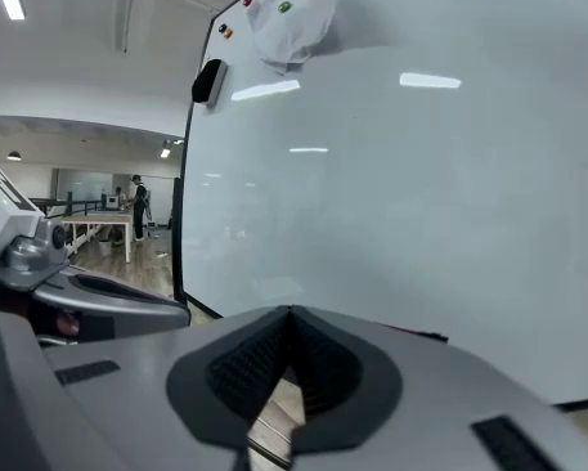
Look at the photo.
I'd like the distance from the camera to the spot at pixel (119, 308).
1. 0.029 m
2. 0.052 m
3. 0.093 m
3. 0.093 m
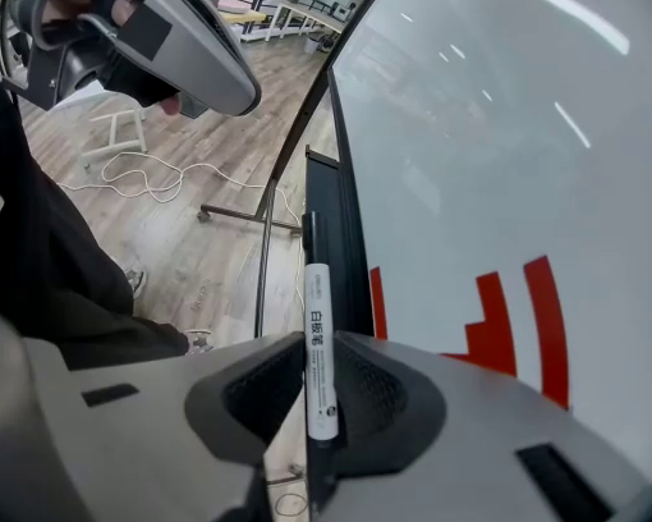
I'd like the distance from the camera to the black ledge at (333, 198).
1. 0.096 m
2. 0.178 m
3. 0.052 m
2. 0.178 m
